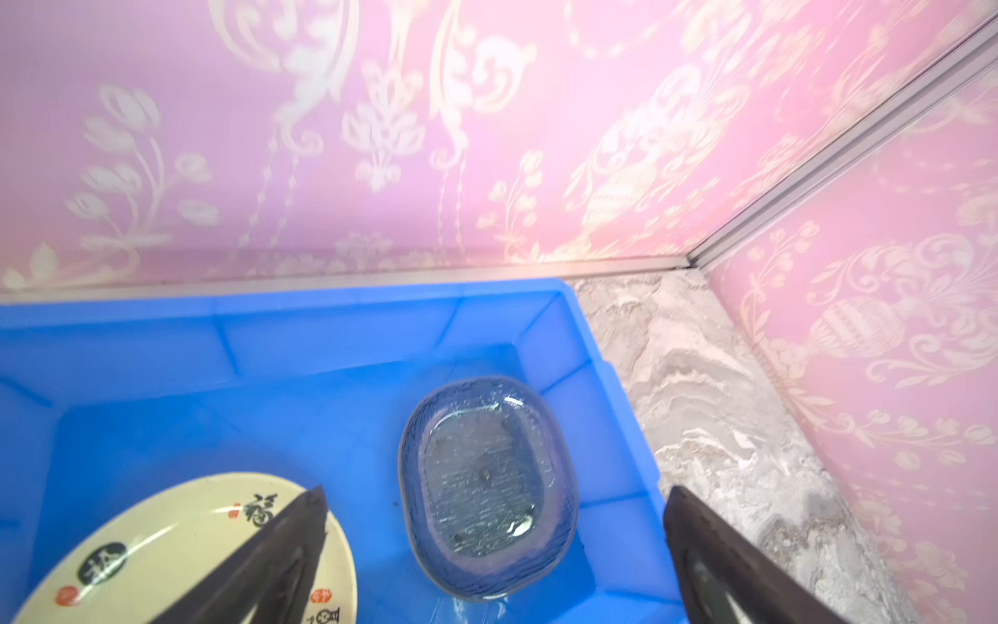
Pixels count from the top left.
Input: Is the gripper located left or right of the blue plastic bin at (150,395) in the camera view?
[A] left
[B] right
Output: B
Input: Within the camera frame, is the cream plate at (157,549) situated up or down from the blue plastic bin at (150,395)?
[A] up
[B] down
Output: B
Input: Do the jaws appear to the left of the cream plate at (157,549)?
[A] No
[B] Yes
Output: A
